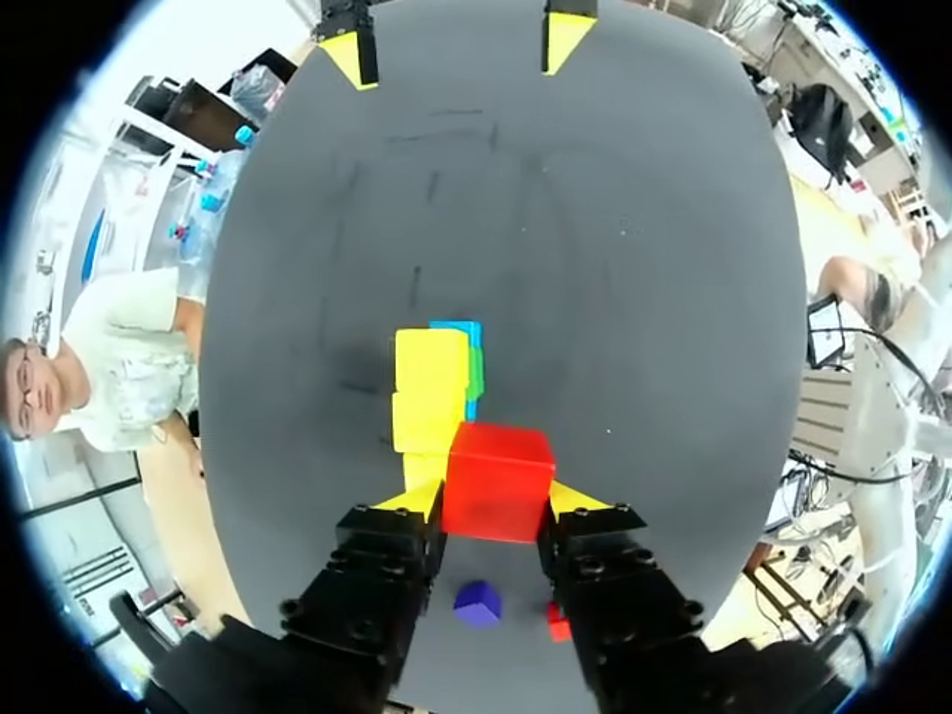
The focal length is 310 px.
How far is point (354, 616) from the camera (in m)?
0.042
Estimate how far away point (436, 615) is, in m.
0.241
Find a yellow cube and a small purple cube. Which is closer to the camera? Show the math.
Yellow cube: at (432, 356), depth ≈ 14.5 cm
Small purple cube: at (478, 606), depth ≈ 20.6 cm
Comparison: 14.5 < 20.6
Closer: yellow cube
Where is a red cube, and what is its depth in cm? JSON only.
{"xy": [500, 469], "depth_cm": 8.9}
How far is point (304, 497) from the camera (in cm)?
25.1
